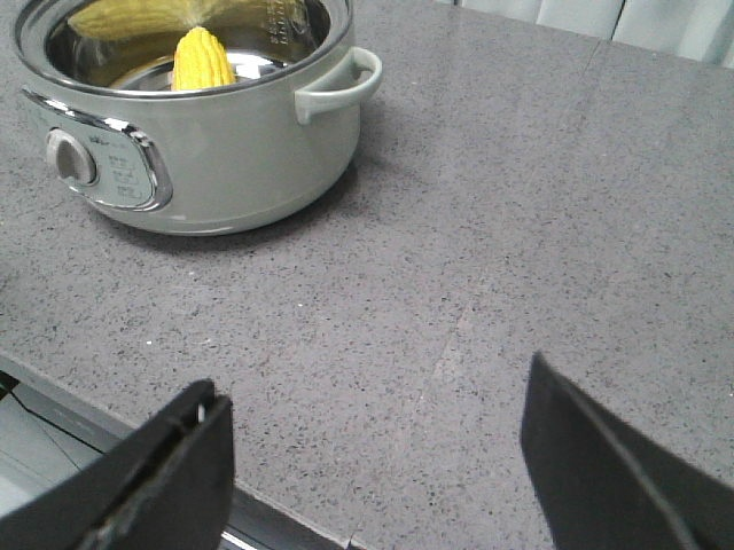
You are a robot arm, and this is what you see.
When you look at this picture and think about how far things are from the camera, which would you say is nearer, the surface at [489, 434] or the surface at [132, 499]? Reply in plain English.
In the depth comparison of the surface at [489, 434] and the surface at [132, 499], the closer one is the surface at [132, 499].
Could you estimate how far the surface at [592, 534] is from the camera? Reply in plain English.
From where the picture was taken, the surface at [592, 534] is about 0.085 metres away.
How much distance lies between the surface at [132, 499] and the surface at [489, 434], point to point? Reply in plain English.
Going straight from the surface at [132, 499] to the surface at [489, 434] covers 0.292 metres.
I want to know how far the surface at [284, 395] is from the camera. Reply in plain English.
The depth of the surface at [284, 395] is 0.352 metres.
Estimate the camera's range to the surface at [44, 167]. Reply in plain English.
Along the camera's viewing axis, the surface at [44, 167] is 0.498 metres out.
